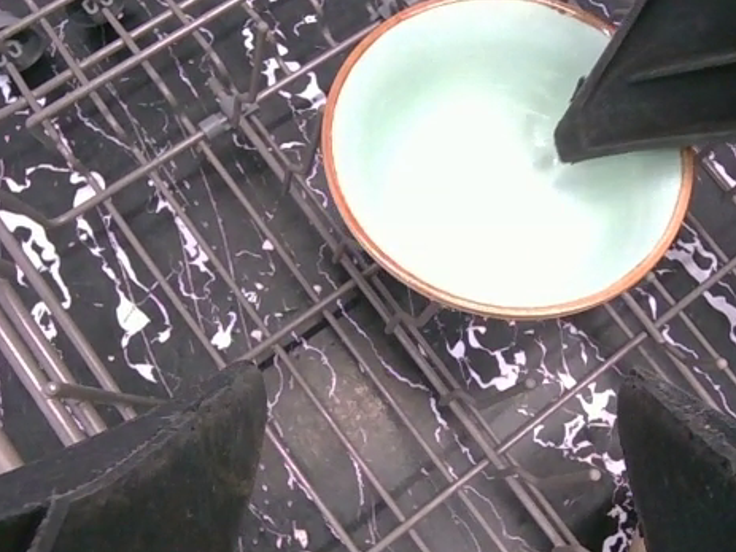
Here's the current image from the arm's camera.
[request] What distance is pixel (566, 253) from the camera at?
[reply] 22.1 cm
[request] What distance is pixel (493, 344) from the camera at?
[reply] 37.0 cm
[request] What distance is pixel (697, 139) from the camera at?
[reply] 20.7 cm
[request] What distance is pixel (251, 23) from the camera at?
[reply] 41.8 cm
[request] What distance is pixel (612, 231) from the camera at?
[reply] 22.1 cm
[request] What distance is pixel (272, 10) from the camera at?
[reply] 42.1 cm
